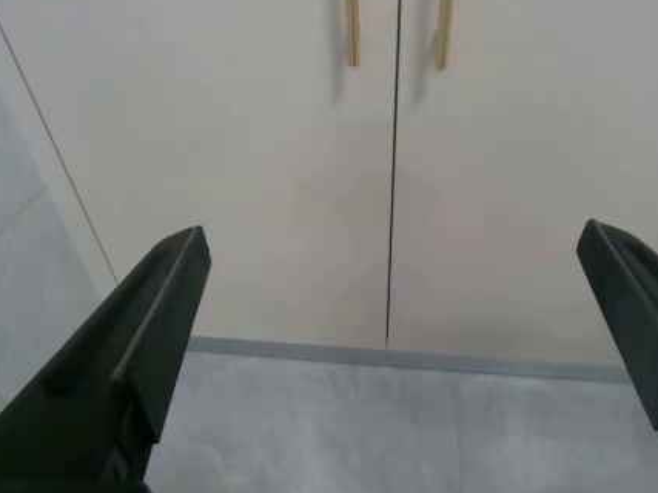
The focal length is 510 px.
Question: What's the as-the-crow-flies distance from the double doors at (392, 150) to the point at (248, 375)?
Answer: 50.9 cm

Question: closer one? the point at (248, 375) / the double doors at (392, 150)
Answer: the double doors at (392, 150)

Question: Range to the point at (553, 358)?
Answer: 72.6 cm

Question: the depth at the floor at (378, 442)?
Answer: 76.6 cm

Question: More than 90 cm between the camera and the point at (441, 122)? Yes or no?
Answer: no

